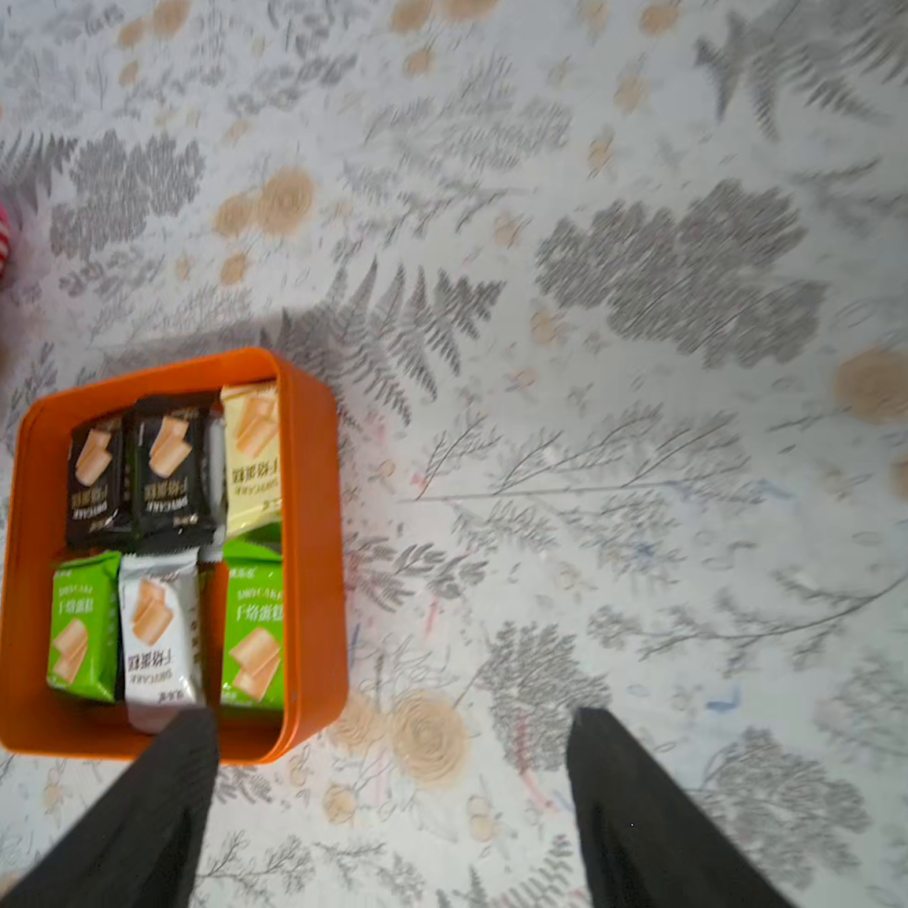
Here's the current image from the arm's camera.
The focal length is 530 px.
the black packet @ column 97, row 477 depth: 323 mm
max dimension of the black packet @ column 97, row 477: 75 mm
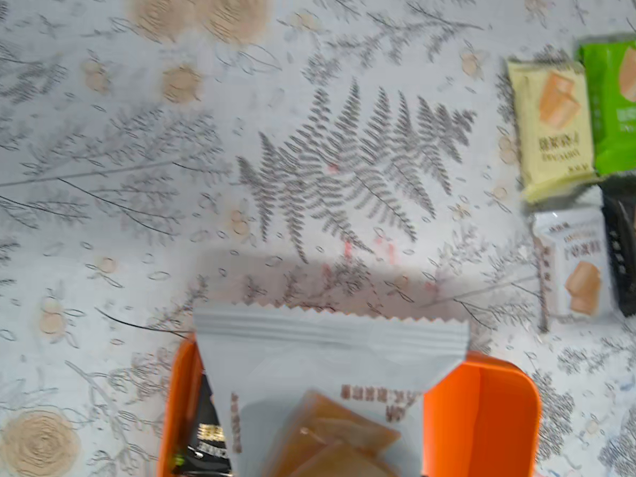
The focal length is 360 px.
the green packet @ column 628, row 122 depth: 234 mm
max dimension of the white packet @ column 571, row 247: 68 mm
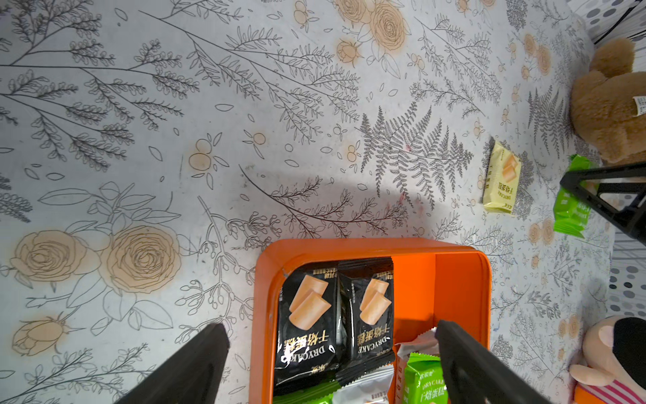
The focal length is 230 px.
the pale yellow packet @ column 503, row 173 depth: 272 mm
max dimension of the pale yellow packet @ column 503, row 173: 71 mm
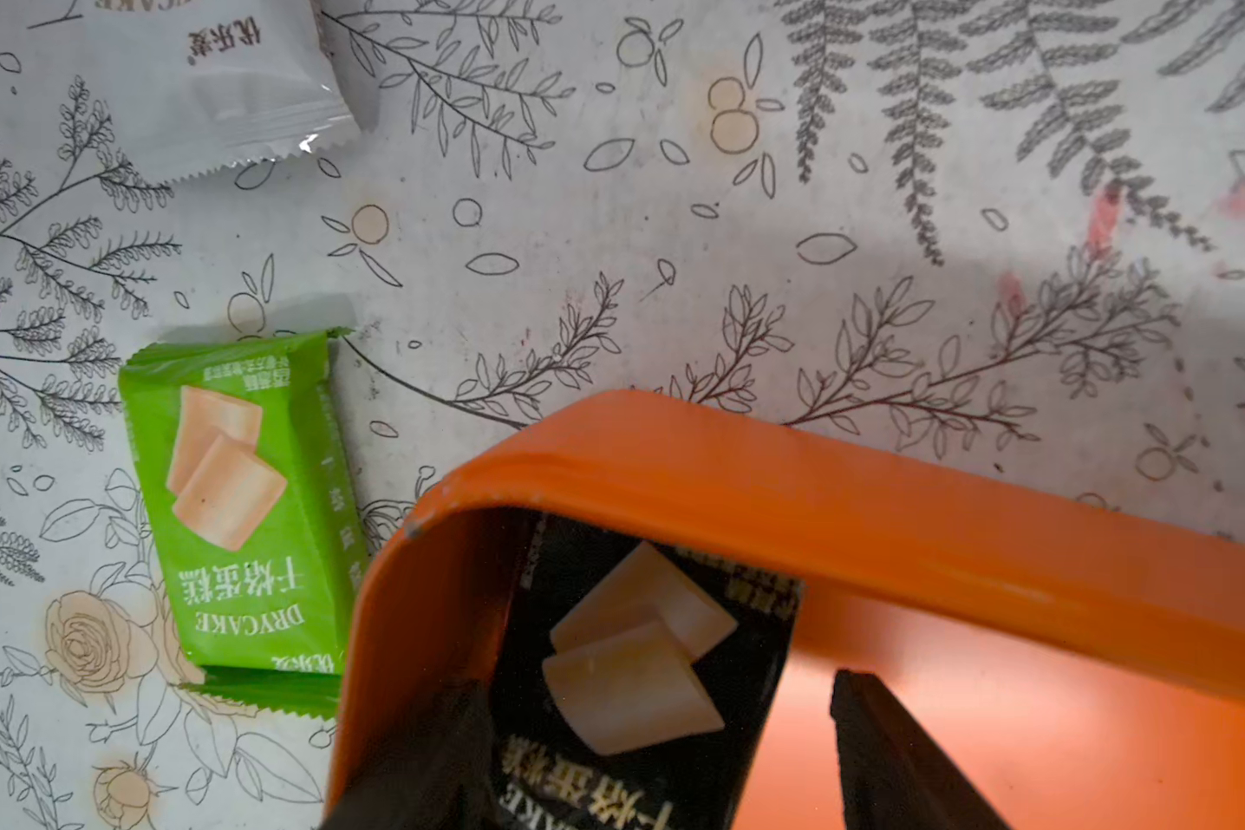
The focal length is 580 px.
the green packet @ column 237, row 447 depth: 120 mm
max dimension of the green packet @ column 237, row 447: 75 mm
